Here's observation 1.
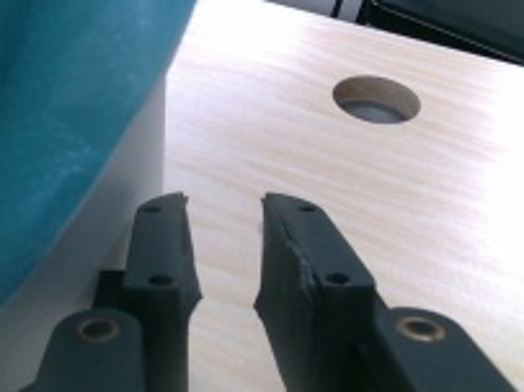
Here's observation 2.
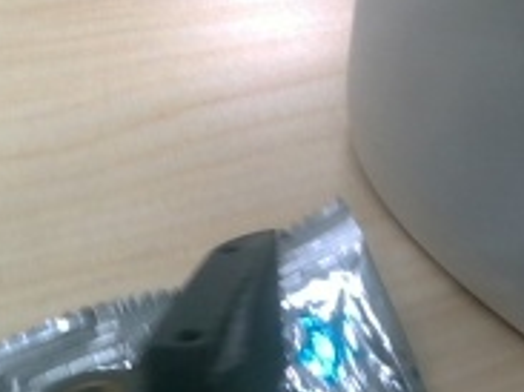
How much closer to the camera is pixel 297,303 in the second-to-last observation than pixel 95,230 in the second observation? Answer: 7cm
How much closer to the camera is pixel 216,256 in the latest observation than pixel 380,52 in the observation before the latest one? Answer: 28cm
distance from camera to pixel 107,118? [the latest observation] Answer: 17cm
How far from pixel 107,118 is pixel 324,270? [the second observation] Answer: 8cm
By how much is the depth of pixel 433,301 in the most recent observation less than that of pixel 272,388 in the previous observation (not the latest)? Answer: 6cm
